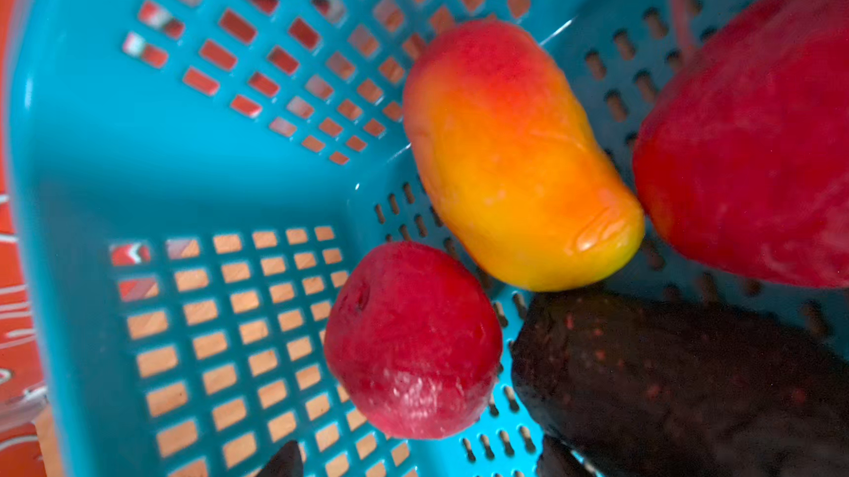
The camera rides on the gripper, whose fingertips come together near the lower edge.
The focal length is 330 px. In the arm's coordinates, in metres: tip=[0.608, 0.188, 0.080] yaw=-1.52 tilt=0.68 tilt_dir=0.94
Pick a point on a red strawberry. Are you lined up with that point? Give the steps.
Red strawberry: at (410, 338)
Going straight down, the gripper lands at: (430, 442)
Gap right in the image: about -0.002 m
Gap up in the image: about 0.031 m
Image right, in the arm's axes = (cos(yaw), sin(yaw)) = (cos(-1.52), sin(-1.52)) = (0.051, -0.999)
Image up, in the arm's axes = (-sin(yaw), cos(yaw)) = (0.999, 0.051)
Move = gap right * image right + gap up * image up = -0.002 * (0.051, -0.999) + 0.031 * (0.999, 0.051) = (0.031, 0.004) m
Target = tip + move = (0.608, 0.188) + (0.031, 0.004) = (0.639, 0.192) m
Distance to move = sqrt(0.031^2 + 0.004^2) = 0.031 m
Lined up (within 0.02 m)? 0.031 >= 0.02, so no
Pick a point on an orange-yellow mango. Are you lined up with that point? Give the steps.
Orange-yellow mango: at (513, 155)
Going straight down, the gripper lands at: (430, 442)
Gap right in the image: about 0.024 m
Gap up in the image: about 0.077 m
Image right, in the arm's axes = (cos(yaw), sin(yaw)) = (cos(-1.52), sin(-1.52)) = (0.051, -0.999)
Image up, in the arm's axes = (-sin(yaw), cos(yaw)) = (0.999, 0.051)
Move = gap right * image right + gap up * image up = 0.024 * (0.051, -0.999) + 0.077 * (0.999, 0.051) = (0.078, -0.020) m
Target = tip + move = (0.608, 0.188) + (0.078, -0.020) = (0.686, 0.168) m
Distance to move = sqrt(0.078^2 + (-0.020)^2) = 0.081 m
Lined up (within 0.02 m)? 0.081 >= 0.02, so no
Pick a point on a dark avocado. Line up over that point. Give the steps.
Dark avocado: at (702, 416)
Going straight down, the gripper lands at: (430, 442)
Gap right in the image: about 0.061 m
Gap up in the image: about 0.026 m
Image right, in the arm's axes = (cos(yaw), sin(yaw)) = (cos(-1.52), sin(-1.52)) = (0.051, -0.999)
Image up, in the arm's axes = (-sin(yaw), cos(yaw)) = (0.999, 0.051)
Move = gap right * image right + gap up * image up = 0.061 * (0.051, -0.999) + 0.026 * (0.999, 0.051) = (0.029, -0.060) m
Target = tip + move = (0.608, 0.188) + (0.029, -0.060) = (0.637, 0.128) m
Distance to move = sqrt(0.029^2 + (-0.060)^2) = 0.067 m
Lined up before the move (within 0.02 m)? 0.067 >= 0.02, so no
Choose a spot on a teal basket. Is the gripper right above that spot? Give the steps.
Teal basket: at (88, 159)
Going straight down, the gripper lands at: (430, 442)
Gap right in the image: about -0.089 m
Gap up in the image: about 0.080 m
Image right, in the arm's axes = (cos(yaw), sin(yaw)) = (cos(-1.52), sin(-1.52)) = (0.051, -0.999)
Image up, in the arm's axes = (-sin(yaw), cos(yaw)) = (0.999, 0.051)
Move = gap right * image right + gap up * image up = -0.089 * (0.051, -0.999) + 0.080 * (0.999, 0.051) = (0.075, 0.093) m
Target = tip + move = (0.608, 0.188) + (0.075, 0.093) = (0.683, 0.281) m
Distance to move = sqrt(0.075^2 + 0.093^2) = 0.119 m
Lined up (within 0.02 m)? 0.119 >= 0.02, so no
